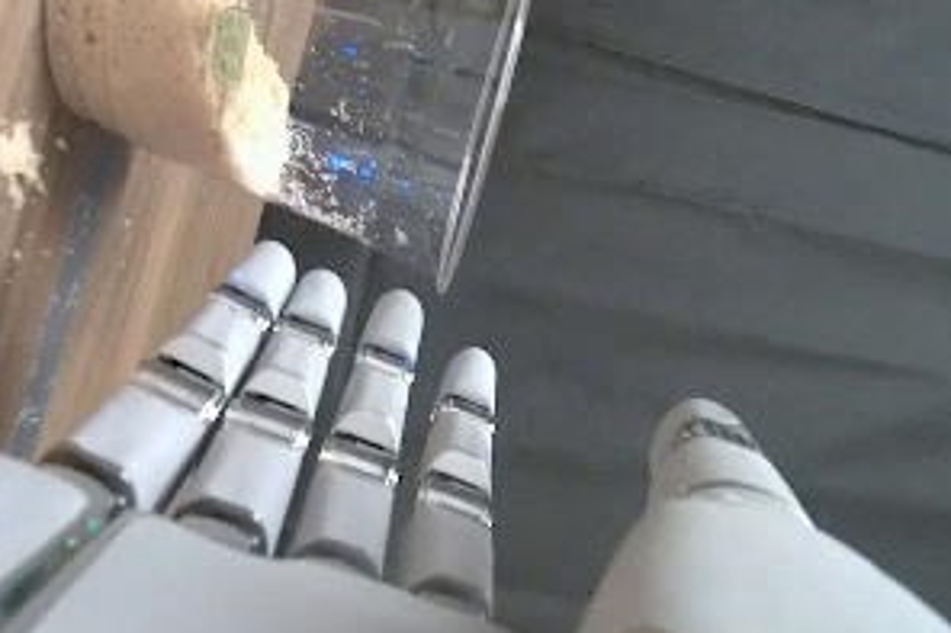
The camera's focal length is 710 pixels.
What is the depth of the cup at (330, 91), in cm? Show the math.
Physical size ≈ 12.5 cm
Edges: (45, 34), (495, 124)
Size in pixels = √((495 − 45)² + (124 − 34)²) = 459 px
Depth = focal length × physical size ÷ size in pixels = 710 × 12.5 ÷ 459 = 19.3 cm
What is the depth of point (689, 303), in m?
0.551
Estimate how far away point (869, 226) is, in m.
0.568
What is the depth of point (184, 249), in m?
0.367
